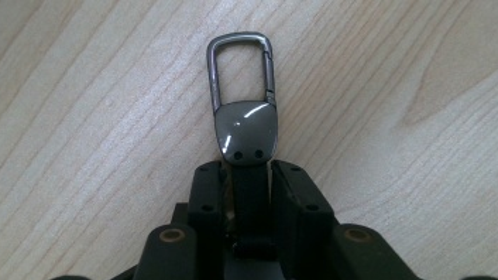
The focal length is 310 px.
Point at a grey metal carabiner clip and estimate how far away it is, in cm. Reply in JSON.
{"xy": [246, 119], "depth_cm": 8.5}
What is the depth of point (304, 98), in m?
0.106
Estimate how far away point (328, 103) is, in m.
0.106
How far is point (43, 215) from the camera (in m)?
0.118
